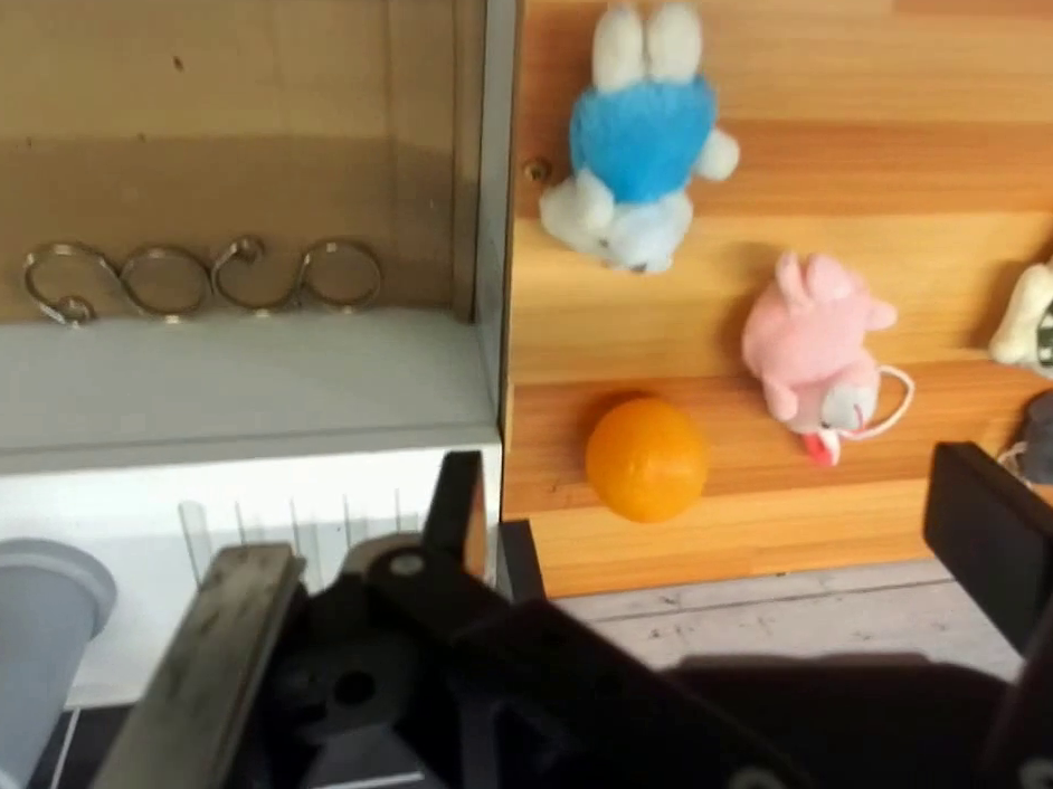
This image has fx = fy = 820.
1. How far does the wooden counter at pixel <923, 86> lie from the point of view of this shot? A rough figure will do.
The wooden counter at pixel <923, 86> sits 25 centimeters from the camera.
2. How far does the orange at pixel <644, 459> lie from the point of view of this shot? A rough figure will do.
The orange at pixel <644, 459> sits 28 centimeters from the camera.
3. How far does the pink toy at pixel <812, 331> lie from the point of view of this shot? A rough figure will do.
The pink toy at pixel <812, 331> sits 27 centimeters from the camera.
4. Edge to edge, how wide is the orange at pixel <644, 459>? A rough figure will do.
In reality, the orange at pixel <644, 459> is 4 centimeters wide.
